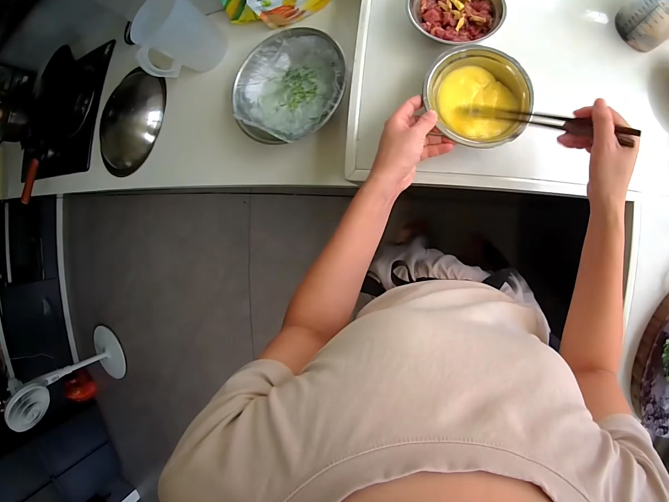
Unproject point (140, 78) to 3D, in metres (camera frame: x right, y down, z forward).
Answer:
(-0.524, -0.416, 0.692)

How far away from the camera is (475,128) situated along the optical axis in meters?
0.405

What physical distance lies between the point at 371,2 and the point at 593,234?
48.3cm

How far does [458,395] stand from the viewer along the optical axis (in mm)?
196

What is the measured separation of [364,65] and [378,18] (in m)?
0.092

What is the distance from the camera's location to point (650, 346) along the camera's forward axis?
0.353 m

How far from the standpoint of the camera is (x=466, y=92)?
0.415m

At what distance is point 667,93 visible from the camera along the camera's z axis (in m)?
0.318

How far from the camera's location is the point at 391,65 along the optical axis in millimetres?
459

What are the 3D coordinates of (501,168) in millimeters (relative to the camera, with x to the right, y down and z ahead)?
(227, -116, 424)

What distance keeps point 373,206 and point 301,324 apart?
0.159 meters

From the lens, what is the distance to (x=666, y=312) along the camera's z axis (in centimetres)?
34.1

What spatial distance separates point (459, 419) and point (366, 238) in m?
0.251

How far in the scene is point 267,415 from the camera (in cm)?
19.7

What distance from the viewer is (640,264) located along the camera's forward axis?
0.373m

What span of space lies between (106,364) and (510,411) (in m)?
2.459

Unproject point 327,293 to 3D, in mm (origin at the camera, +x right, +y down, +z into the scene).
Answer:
(-8, 48, 390)

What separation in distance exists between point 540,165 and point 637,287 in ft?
0.841
